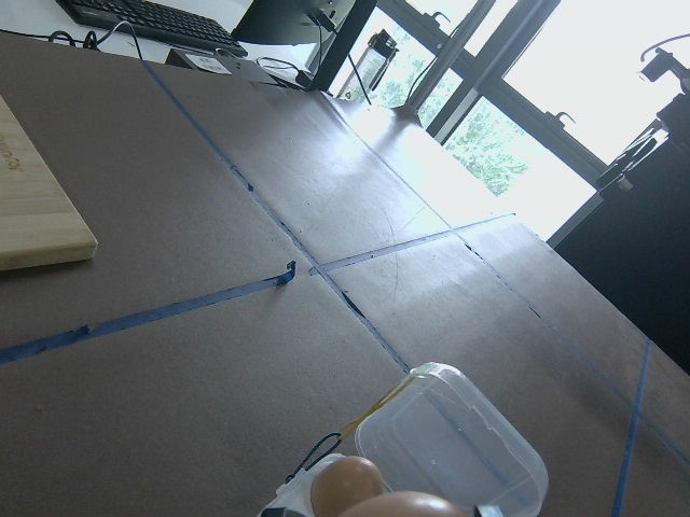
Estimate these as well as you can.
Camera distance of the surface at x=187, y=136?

61.0 cm

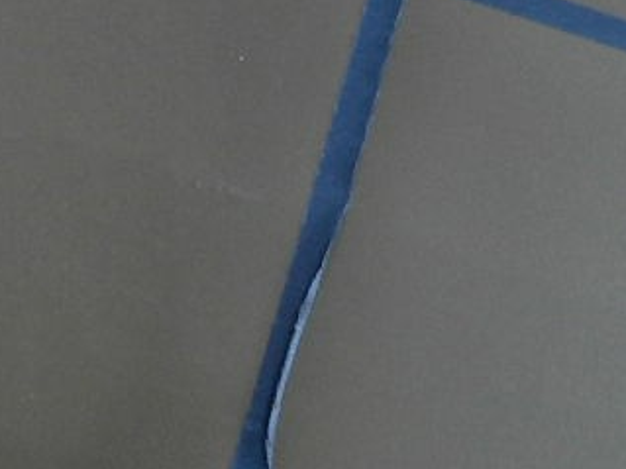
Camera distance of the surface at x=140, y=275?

22.3 cm

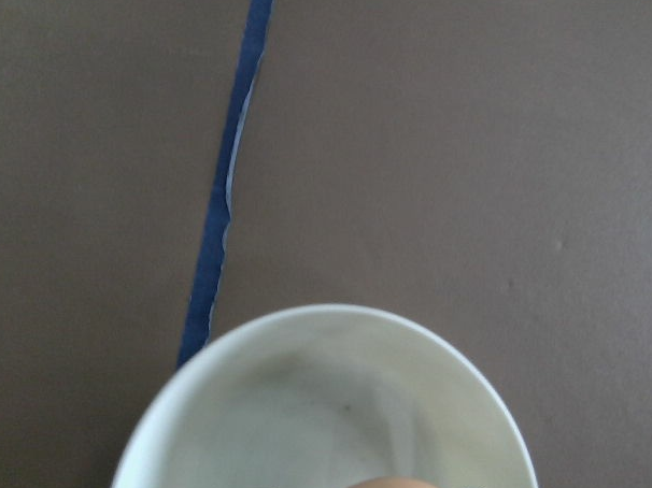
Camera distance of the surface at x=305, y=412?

20.6 cm

